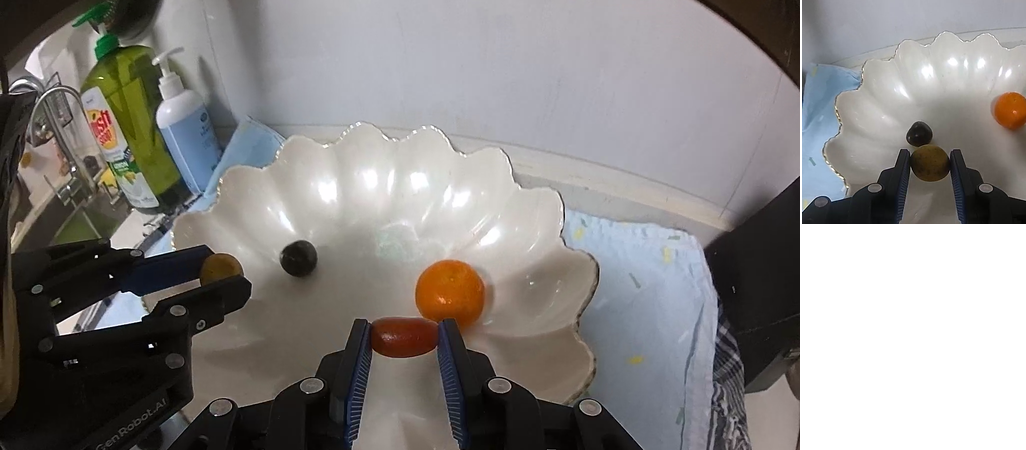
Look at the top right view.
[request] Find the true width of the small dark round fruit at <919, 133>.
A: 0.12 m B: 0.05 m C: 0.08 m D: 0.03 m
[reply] D
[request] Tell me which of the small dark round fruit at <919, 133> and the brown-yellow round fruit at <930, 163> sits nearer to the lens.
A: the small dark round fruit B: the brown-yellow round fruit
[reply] B
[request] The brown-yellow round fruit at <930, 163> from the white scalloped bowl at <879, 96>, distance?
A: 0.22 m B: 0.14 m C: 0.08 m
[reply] B
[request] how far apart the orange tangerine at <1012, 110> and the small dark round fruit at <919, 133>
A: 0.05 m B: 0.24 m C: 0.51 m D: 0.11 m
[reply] D
